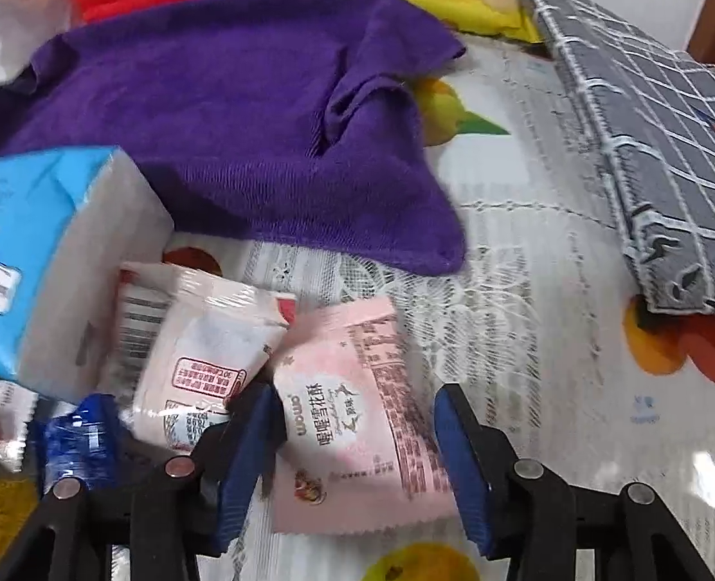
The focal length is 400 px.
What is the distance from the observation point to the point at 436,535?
0.351 ft

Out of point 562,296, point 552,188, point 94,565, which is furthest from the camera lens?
point 552,188

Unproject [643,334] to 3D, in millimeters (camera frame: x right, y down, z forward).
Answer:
(120, 19, 134)

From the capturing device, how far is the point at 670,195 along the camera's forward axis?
5.49 inches

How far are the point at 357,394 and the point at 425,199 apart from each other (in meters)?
0.077

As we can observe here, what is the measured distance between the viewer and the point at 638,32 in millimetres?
265

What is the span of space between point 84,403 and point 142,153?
5.61 inches

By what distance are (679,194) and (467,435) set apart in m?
0.164

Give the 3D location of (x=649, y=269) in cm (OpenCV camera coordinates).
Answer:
(12.0, -0.9, 13.0)

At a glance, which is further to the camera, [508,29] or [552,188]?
[508,29]

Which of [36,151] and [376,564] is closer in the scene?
[376,564]

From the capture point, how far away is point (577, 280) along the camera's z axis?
0.149m

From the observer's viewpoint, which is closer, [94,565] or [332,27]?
[94,565]

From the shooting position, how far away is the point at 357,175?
13.4cm

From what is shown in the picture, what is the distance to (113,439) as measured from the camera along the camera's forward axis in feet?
0.319

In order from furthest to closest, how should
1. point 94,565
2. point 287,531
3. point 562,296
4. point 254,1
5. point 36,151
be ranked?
point 254,1 → point 36,151 → point 562,296 → point 287,531 → point 94,565

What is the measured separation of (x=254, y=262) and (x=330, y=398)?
0.230 feet

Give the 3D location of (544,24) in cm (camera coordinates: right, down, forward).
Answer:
(12.3, -17.4, 19.4)

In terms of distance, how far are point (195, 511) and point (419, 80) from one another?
232mm

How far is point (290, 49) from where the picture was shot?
0.763 ft

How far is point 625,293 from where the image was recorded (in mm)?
144

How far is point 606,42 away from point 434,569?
0.378 meters

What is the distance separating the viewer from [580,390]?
0.415ft
